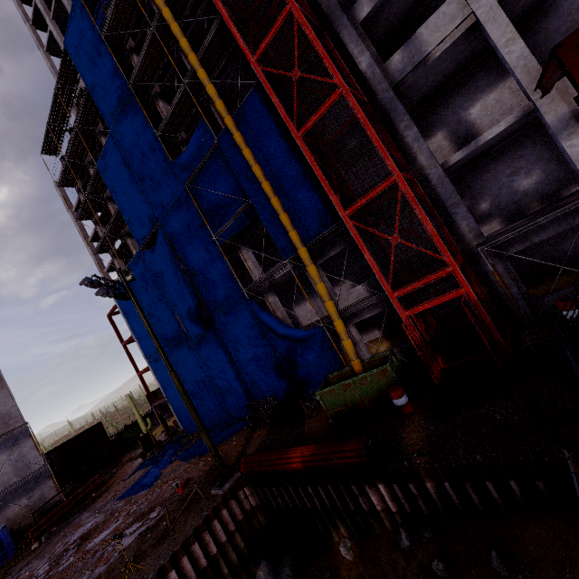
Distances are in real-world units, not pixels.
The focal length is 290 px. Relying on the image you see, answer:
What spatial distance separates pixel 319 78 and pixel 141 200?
16.3 metres

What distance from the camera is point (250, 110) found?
14828 millimetres

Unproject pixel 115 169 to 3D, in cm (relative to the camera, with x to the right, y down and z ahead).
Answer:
(-1372, -945, 2281)

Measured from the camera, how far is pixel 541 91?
10180 millimetres

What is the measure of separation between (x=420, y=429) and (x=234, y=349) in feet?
44.5

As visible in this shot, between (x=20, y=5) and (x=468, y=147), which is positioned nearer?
(x=468, y=147)

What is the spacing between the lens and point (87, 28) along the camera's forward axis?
20.3 meters

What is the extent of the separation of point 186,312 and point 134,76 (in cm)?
1617

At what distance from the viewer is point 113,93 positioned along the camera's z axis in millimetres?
20547

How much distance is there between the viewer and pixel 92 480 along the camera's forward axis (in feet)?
86.2

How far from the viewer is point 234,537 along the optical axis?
1197 centimetres

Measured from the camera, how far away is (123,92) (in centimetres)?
1992

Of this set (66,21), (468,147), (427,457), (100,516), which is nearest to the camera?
(427,457)

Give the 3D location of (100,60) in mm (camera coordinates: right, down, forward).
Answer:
(-13276, -16141, 20375)

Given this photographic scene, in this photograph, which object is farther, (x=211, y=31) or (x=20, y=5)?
(x=20, y=5)

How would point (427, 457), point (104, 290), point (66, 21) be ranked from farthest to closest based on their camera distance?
point (66, 21) > point (104, 290) > point (427, 457)

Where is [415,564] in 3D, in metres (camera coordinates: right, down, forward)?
(3.48, 7.59, 7.98)

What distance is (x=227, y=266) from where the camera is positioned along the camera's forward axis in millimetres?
18609

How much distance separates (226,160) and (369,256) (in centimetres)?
1056

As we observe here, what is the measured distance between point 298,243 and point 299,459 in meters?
9.38

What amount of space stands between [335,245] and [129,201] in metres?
17.1

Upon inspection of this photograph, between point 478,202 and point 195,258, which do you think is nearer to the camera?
point 478,202

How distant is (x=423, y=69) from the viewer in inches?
478
